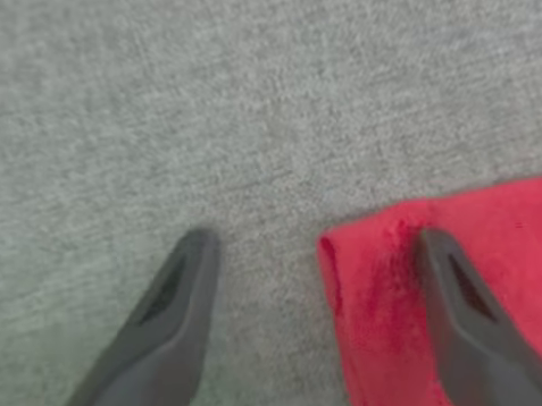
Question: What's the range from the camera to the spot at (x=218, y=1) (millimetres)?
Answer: 98

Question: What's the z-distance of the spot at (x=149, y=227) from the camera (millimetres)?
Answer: 99

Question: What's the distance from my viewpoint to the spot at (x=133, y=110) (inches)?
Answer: 3.9

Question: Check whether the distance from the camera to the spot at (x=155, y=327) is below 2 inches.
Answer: nope

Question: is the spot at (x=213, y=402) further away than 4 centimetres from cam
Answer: yep

